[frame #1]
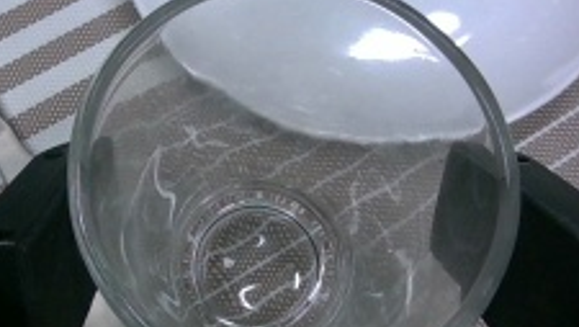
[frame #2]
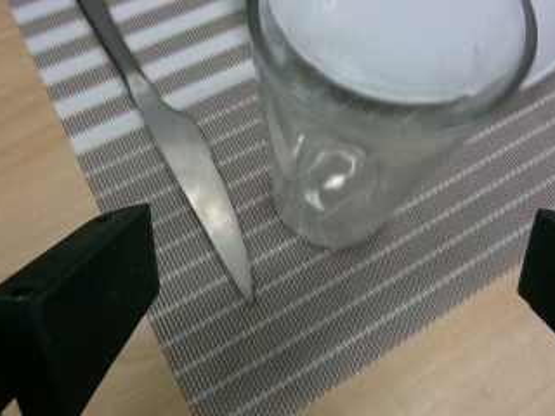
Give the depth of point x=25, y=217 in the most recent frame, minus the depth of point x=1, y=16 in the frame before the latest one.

-3.7 cm

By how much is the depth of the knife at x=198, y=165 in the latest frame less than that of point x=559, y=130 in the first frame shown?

3.6 cm

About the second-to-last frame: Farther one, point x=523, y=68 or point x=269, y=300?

point x=523, y=68

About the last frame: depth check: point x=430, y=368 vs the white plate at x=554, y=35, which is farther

the white plate at x=554, y=35

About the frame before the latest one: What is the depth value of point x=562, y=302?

~7.8 cm

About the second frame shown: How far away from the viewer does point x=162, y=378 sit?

~16.0 cm

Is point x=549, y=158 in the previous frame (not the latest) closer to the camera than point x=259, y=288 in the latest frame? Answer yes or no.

no

